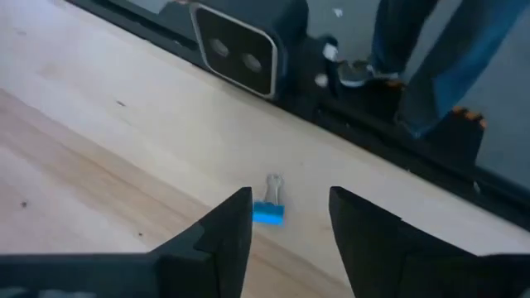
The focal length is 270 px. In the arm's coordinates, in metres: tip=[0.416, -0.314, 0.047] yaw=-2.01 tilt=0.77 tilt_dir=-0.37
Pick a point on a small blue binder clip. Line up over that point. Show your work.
Small blue binder clip: at (268, 210)
Where the gripper would land: (291, 210)
Offset right in the picture ≈ -0.011 m
Offset up in the picture ≈ -0.001 m
Picture right, in the arm's axes = (cos(yaw), sin(yaw)) = (cos(-2.01), sin(-2.01)) = (-0.425, -0.905)
Picture up, in the arm's axes = (-sin(yaw), cos(yaw)) = (0.905, -0.425)
Move = offset right * picture right + offset up * picture up = -0.011 * (-0.425, -0.905) + (-0.001) * (0.905, -0.425) = (0.004, 0.010) m
Target = tip + move = (0.416, -0.314) + (0.004, 0.010) = (0.420, -0.304) m
Distance to move = sqrt(0.004^2 + 0.010^2) = 0.011 m
Lined up already (within 0.02 m)? 0.011 < 0.02, so yes
